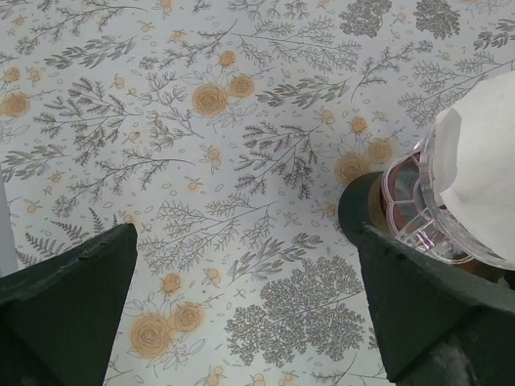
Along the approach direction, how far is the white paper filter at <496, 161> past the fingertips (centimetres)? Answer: about 5.8cm
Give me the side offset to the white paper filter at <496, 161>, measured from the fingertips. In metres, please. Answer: right: 0.132m
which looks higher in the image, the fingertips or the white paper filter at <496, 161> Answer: the white paper filter at <496, 161>
